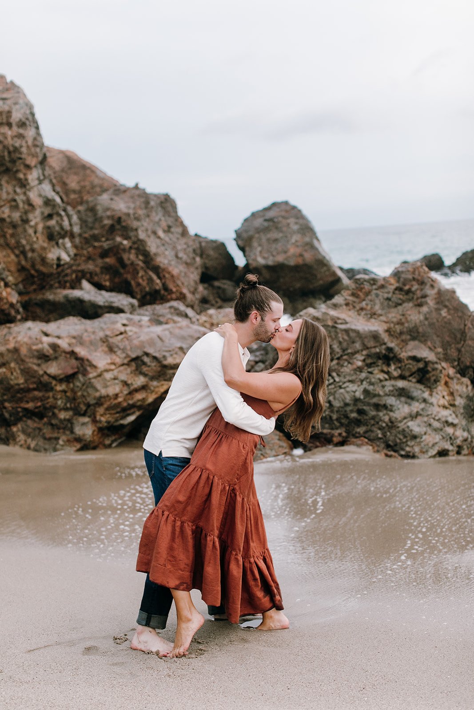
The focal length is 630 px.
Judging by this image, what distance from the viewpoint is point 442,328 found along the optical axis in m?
6.68

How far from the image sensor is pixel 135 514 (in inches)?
184

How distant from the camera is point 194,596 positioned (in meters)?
3.59

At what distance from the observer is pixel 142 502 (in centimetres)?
489

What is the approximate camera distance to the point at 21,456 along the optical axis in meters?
5.66

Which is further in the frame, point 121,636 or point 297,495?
point 297,495

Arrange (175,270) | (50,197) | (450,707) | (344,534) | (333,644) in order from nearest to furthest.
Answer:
(450,707) < (333,644) < (344,534) < (50,197) < (175,270)

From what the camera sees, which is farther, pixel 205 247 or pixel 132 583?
pixel 205 247

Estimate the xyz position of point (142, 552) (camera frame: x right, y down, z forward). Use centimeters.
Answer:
(-45, 94, 299)

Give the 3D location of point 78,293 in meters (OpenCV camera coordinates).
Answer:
(-2.02, -0.78, 8.09)

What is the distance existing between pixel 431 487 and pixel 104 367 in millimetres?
3100

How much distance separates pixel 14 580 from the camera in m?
3.53

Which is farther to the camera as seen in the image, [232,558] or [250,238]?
[250,238]

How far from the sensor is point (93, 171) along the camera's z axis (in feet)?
46.9

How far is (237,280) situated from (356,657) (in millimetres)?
11381

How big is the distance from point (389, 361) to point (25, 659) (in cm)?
473

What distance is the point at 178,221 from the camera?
11414 millimetres

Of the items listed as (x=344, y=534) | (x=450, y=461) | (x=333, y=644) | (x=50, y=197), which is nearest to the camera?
(x=333, y=644)

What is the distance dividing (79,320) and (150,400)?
1.24 m

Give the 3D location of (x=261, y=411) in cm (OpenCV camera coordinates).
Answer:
(12, 28, 318)

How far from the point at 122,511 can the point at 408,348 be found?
11.3ft

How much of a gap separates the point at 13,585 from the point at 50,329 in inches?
127

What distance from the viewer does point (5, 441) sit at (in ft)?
19.5
